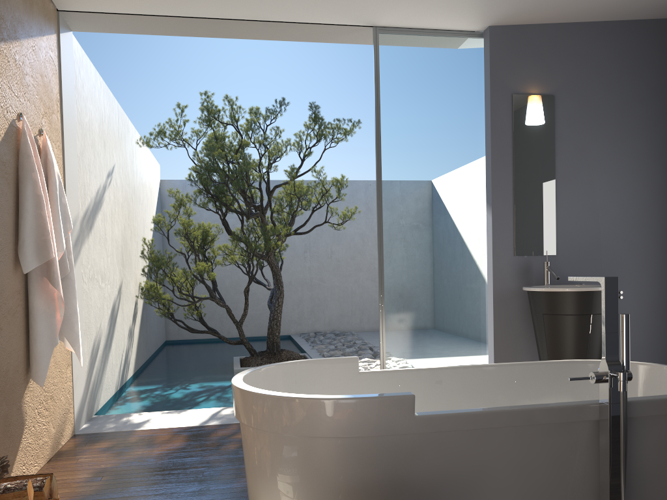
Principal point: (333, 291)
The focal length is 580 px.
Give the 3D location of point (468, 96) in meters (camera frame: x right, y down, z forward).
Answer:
(1.07, -1.56, 4.59)

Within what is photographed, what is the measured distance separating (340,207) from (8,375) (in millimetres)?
7889

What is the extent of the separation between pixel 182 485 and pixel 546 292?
8.85ft

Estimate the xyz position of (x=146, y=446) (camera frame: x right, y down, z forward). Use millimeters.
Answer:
(-1229, 1022, 3794)

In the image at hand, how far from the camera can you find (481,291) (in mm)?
4659

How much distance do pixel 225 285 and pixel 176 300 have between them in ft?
2.88

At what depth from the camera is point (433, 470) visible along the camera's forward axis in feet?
6.49

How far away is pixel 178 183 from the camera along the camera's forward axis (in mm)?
9875

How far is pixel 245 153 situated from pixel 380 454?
5.40 metres

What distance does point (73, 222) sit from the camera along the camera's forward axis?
4.27m

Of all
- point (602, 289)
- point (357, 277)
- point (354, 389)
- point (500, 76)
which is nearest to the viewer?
point (602, 289)

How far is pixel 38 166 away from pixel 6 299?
813 mm

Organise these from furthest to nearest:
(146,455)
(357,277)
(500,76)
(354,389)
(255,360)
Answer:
(357,277), (255,360), (500,76), (146,455), (354,389)

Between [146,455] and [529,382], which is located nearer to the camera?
[529,382]

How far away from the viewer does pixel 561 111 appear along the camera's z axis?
15.1 feet

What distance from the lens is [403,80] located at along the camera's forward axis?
449 cm

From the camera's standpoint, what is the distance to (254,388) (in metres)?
2.07

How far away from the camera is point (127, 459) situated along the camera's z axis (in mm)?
3548

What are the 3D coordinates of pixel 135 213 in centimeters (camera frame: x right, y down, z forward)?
(-244, -97, 710)

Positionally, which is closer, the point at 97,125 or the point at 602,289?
the point at 602,289

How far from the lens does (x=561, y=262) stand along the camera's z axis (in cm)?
465

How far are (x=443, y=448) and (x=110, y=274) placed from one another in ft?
14.5
